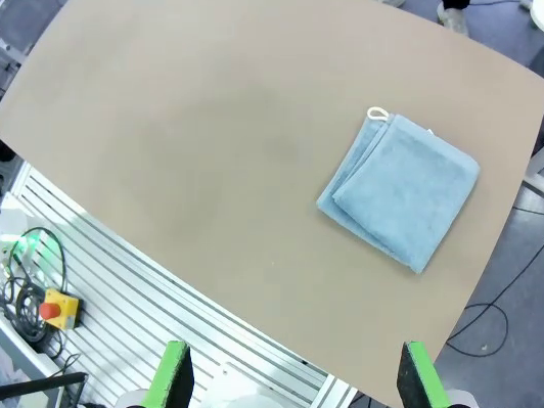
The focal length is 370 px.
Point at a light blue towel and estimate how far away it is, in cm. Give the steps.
Pixel: (400, 188)
Edge pixels: (347, 155), (452, 220)
Size in the image = √((452 - 347)² + (220 - 155)²) = 123 px
True size ≈ 17.8 cm
Depth = focal length · true size / size in the image = 370 · 17.8 / 123 = 53.5 cm
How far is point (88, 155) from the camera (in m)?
0.633
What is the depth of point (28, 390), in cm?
49.9
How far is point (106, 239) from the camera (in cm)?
75.6
